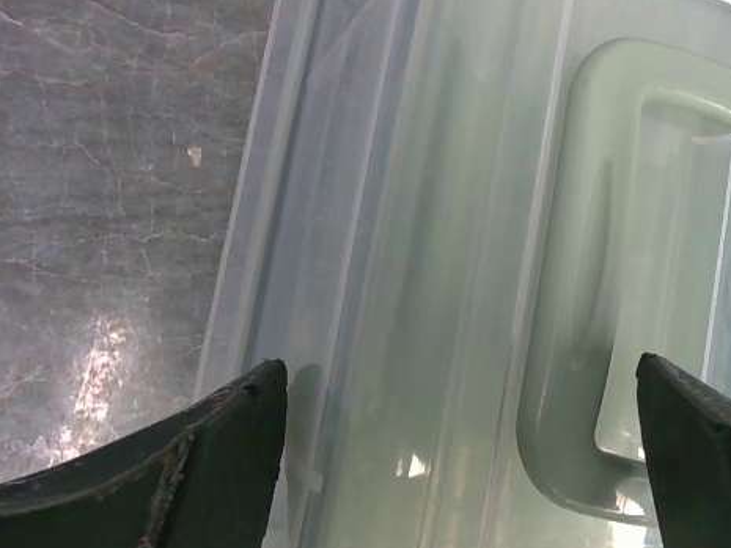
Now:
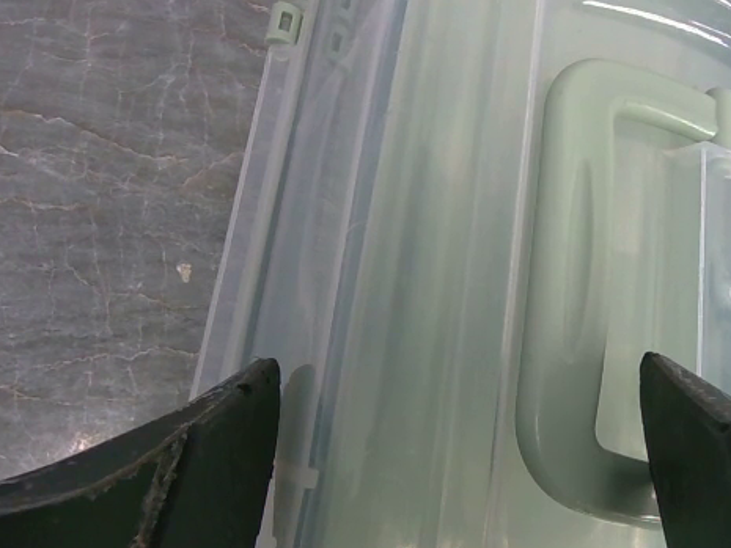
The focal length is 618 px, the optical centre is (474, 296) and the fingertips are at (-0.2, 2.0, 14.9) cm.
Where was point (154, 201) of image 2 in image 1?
[164, 81]
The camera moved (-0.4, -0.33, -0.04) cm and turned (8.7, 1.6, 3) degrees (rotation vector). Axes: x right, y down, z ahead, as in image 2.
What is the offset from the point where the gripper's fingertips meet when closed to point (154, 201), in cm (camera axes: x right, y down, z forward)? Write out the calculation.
Same point in image 1: (164, 81)
Lens distortion: small
Without the rotation = (164, 81) rotated by (-8.7, -1.6, -3) degrees = (146, 196)
Disparity in x = 146 - 154 = -8 px, too small to triangulate
Depth by eye: about 29.3 cm
Right of the camera: about -15.3 cm
Down from the camera: about -4.6 cm
Offset = (right, down, depth) - fingertips = (-15.3, -4.6, 29.3) - (-0.2, 2.0, 14.9) = (-15.1, -6.6, 14.4) cm
If I closed now, would that point be between the fingertips? no
